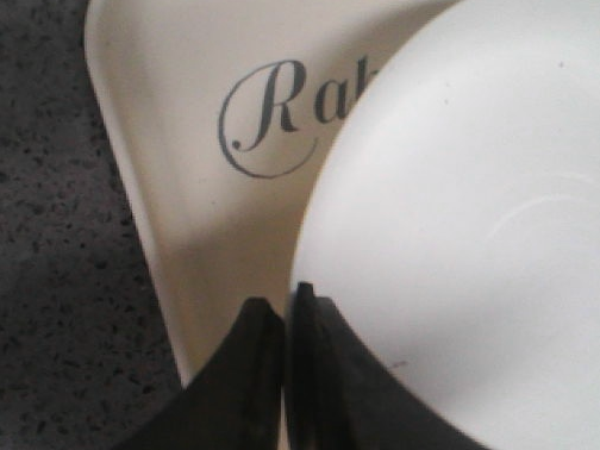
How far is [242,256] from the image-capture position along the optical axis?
0.159 m

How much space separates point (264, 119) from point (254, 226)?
31 mm

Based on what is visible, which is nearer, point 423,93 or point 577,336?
point 423,93

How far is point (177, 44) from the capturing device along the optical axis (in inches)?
6.26

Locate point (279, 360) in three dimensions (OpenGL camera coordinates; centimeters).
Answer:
(-0.4, -2.6, -11.4)

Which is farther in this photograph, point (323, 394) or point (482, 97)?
point (482, 97)

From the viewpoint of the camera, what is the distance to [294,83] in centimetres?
16.8

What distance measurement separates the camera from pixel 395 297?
0.545 feet

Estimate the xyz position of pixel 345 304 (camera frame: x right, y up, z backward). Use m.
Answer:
(0.012, -0.021, -0.159)

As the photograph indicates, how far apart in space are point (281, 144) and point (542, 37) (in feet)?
0.288

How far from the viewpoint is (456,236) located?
174mm

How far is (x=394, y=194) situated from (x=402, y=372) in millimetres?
50

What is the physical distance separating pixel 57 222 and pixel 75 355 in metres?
0.033

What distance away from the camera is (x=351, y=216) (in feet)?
0.529

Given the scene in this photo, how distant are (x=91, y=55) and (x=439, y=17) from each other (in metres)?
0.095

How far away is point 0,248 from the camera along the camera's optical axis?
0.142 m

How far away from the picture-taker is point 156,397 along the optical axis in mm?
150

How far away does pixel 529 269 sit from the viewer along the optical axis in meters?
0.183

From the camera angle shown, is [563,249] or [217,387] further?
[563,249]

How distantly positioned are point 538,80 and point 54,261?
151 mm

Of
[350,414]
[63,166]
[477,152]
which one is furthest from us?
[477,152]

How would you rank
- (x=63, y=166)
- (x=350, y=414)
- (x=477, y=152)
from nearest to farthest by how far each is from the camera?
(x=350, y=414)
(x=63, y=166)
(x=477, y=152)

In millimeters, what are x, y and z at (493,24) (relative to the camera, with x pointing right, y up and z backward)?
(57, 59, -172)
